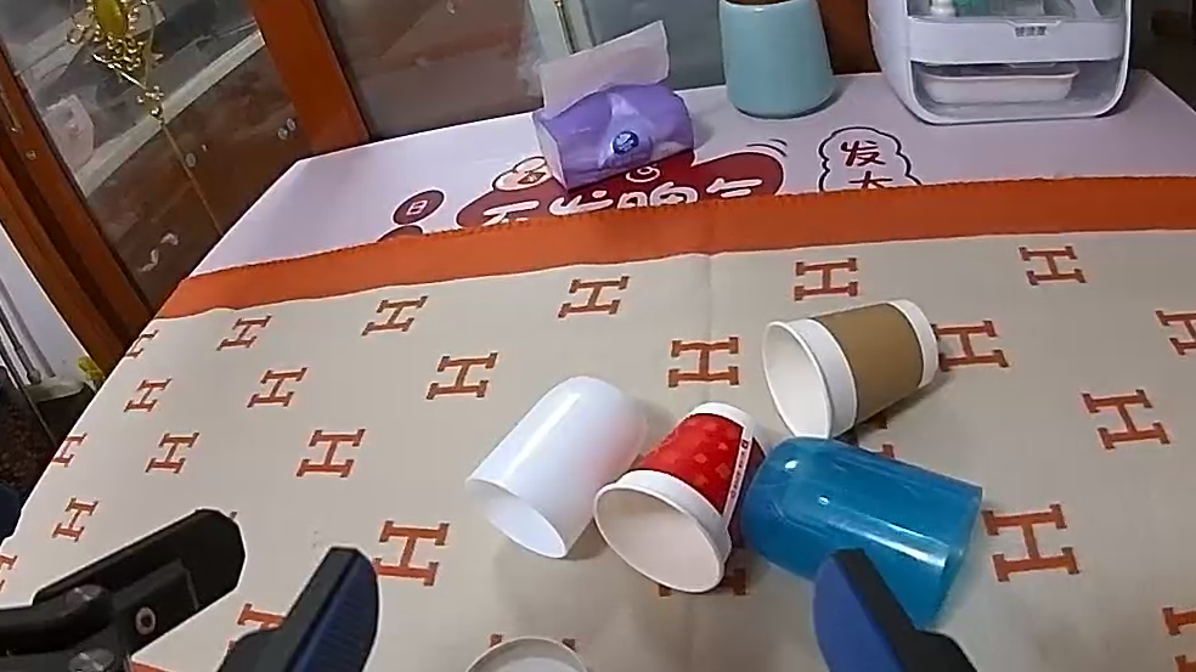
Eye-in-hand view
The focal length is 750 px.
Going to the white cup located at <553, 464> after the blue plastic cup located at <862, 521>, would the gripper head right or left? left
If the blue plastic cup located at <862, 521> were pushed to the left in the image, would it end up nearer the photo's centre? yes
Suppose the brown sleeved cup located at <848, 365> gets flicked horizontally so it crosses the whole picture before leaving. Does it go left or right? left
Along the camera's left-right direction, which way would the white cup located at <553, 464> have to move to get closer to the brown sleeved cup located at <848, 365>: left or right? right
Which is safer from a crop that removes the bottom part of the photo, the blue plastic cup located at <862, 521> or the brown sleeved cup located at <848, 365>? the brown sleeved cup
